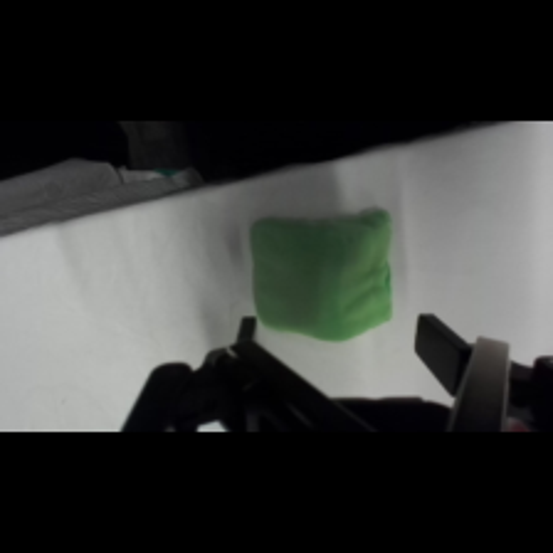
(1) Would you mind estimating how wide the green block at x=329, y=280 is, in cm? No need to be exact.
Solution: Approximately 9 cm
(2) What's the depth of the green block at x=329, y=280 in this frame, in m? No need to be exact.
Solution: Approximately 0.19 m
